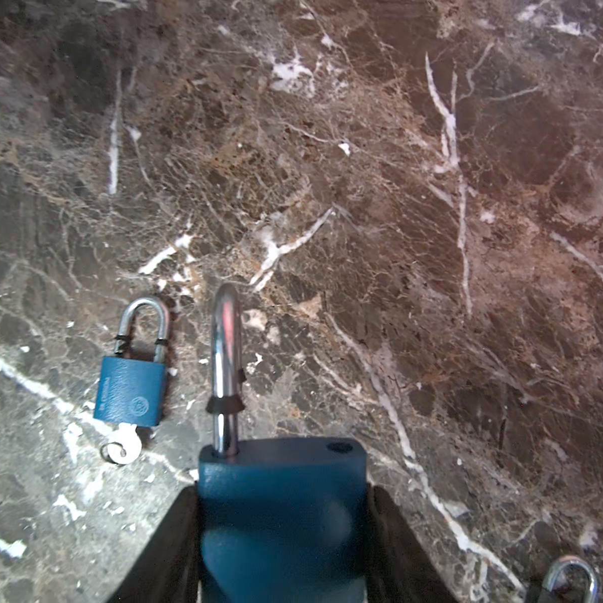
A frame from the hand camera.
Teleop here, how wide is the padlock at <133, 380> so I can set the jaws? In centimeters, please.
3.2
For this image, determine the depth of the padlock at <133, 380>. In centimeters, please.
19.5
